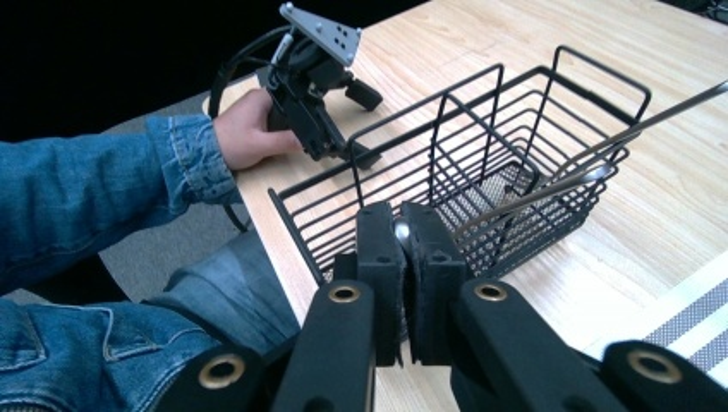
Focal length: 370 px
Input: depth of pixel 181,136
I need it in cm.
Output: 36.8 cm.
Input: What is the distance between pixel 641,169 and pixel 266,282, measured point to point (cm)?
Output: 39.1 cm.
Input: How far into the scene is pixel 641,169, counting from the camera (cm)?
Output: 34.3 cm.
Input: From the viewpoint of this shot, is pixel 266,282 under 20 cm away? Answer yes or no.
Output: No.
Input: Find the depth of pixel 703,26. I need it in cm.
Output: 45.2 cm.
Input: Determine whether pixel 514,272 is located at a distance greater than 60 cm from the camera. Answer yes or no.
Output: No.
